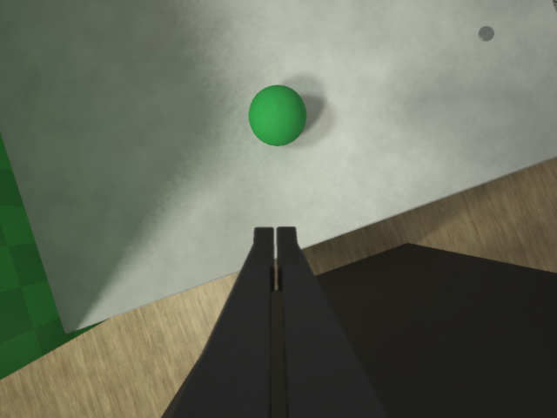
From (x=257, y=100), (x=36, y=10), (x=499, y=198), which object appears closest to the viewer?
(x=257, y=100)

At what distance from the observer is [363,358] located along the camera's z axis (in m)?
0.447

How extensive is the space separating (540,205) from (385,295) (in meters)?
0.908

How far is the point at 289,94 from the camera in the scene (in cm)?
29.2

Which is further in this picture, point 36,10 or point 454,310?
point 454,310

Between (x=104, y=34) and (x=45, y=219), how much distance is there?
0.828 ft

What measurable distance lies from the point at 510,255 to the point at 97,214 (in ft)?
4.481

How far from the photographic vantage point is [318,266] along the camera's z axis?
1107 mm

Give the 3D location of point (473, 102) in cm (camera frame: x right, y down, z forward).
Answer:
(24.3, -13.3, 34.6)

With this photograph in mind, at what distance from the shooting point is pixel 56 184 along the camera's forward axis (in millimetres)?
359

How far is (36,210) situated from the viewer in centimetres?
35.9

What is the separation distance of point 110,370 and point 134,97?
47.52 inches

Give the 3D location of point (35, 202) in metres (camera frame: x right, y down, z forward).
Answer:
(-0.315, -0.008, 0.359)

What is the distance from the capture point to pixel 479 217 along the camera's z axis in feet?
3.589

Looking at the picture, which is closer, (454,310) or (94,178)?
(94,178)

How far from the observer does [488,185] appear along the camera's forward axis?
3.599 feet

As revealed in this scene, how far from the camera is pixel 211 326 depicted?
3.651 feet
